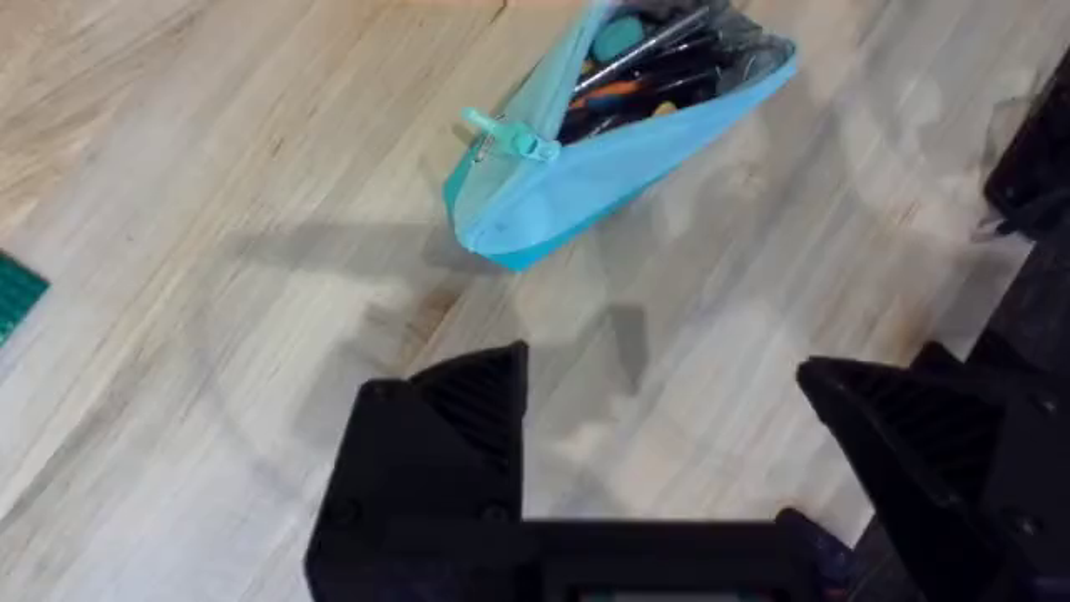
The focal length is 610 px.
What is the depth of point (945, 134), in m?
0.48
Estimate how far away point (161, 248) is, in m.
0.36
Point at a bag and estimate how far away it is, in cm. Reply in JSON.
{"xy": [532, 186], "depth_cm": 32.6}
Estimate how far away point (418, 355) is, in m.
0.40
